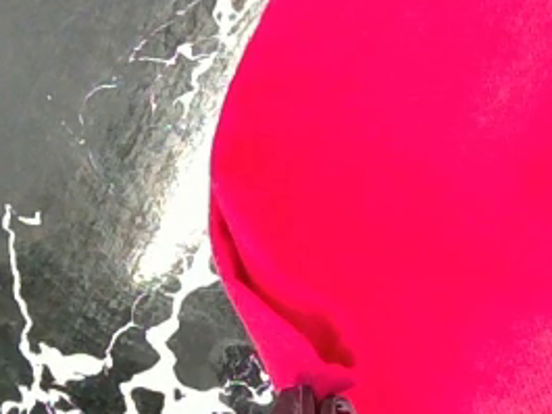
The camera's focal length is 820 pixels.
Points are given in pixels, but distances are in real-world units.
A straight line from the spot at pixel 167,32 to the spot at pixel 367,290 would be 8 centimetres long.
From the lens, the spot at pixel 167,387 is about 23 centimetres away.
The image puts the spot at pixel 380,142 at a depth of 19 centimetres.
From the viewpoint of this photo, the spot at pixel 367,290 is 20 centimetres away.
Along the camera's viewing axis, the spot at pixel 486,117 is 18 centimetres out.
In this image, the depth of the spot at pixel 167,32 is roughly 20 centimetres.
